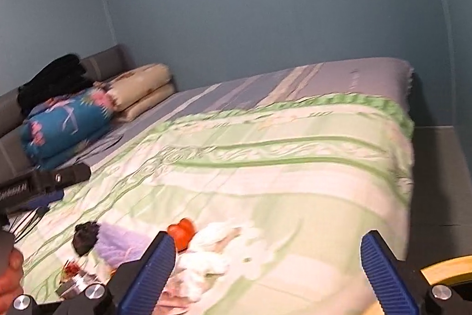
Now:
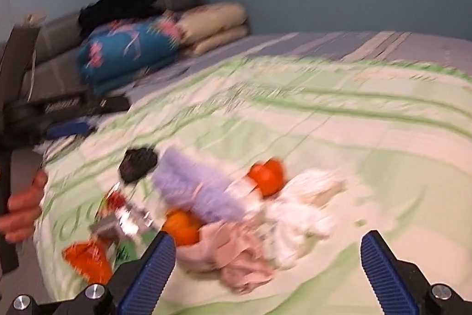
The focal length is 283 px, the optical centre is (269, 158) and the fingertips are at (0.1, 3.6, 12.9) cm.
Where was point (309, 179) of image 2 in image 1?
[211, 230]
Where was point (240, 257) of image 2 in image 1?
[162, 298]
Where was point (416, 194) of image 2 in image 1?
[294, 227]
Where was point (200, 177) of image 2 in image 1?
[129, 243]
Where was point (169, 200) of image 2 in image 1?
[111, 263]
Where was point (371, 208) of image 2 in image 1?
[258, 245]
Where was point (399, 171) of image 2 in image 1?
[283, 210]
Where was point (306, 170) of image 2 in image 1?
[209, 223]
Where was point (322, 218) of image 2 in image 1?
[219, 260]
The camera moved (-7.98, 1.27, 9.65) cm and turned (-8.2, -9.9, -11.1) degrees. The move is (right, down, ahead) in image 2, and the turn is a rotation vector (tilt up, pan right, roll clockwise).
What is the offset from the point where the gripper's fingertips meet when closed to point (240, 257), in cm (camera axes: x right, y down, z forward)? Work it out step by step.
Match in image 1: (162, 298)
Lens distortion: too large to triangulate
Depth ≈ 25.8 cm
Right of the camera ≈ -2.8 cm
Down from the camera ≈ 9.5 cm
From the fingertips = (right, down, depth) - fingertips = (-2.8, 9.5, 25.8) - (0.1, 3.6, 12.9) = (-2.9, 5.9, 12.9) cm
Between the fingers? no
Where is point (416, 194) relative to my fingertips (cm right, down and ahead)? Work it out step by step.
Match in image 1: (294, 227)
Lens distortion: too large to triangulate
Depth ≈ 29.1 cm
Right of the camera ≈ 16.8 cm
Down from the camera ≈ 4.1 cm
From the fingertips = (right, down, depth) - fingertips = (16.8, 4.1, 29.1) - (0.1, 3.6, 12.9) = (16.7, 0.5, 16.2) cm
Between the fingers? no
